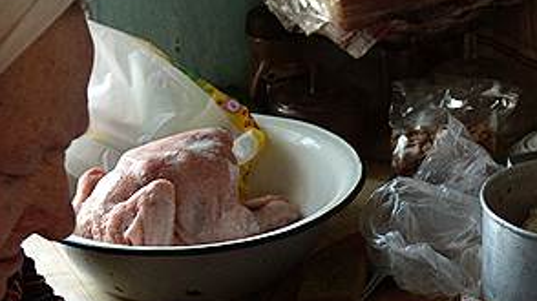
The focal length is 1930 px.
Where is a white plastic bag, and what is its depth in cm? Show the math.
Pixel: (147, 104)
Edges: (90, 93), (258, 130)
Size in pixels = √((258 − 90)² + (130 − 93)²) = 172 px
Real size ≈ 16.4 cm
Depth = focal length × real size ÷ size in pixels = 1930 × 16.4 ÷ 172 = 184.0 cm
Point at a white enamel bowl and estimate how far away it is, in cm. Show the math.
Pixel: (247, 258)
Edges: (112, 294), (357, 159)
Size in pixels = √((357 − 112)² + (294 − 159)²) = 280 px
Real size ≈ 24.4 cm
Depth = focal length × real size ÷ size in pixels = 1930 × 24.4 ÷ 280 = 168.2 cm
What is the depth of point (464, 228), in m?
1.741
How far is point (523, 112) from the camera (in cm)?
190.7
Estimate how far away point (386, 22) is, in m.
1.864
